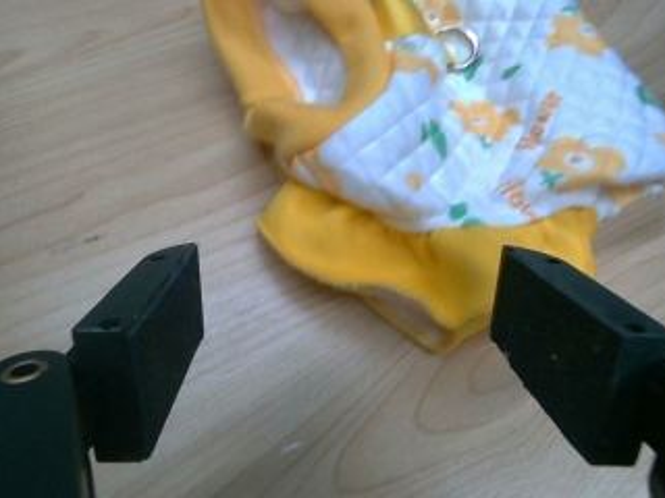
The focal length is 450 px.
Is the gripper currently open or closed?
The gripper is open.
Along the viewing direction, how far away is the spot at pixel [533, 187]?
Roughly 6.1 inches.
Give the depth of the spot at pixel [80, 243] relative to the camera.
Roughly 5.9 inches.
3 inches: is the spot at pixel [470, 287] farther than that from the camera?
Yep.
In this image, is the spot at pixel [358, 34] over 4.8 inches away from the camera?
Yep.
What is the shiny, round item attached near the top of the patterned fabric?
It is a metal ring.
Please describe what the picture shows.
The picture shows two black gripper fingers in front of a quilted white fabric item with a floral print and yellow trim, which lies on a light wood-grain surface.
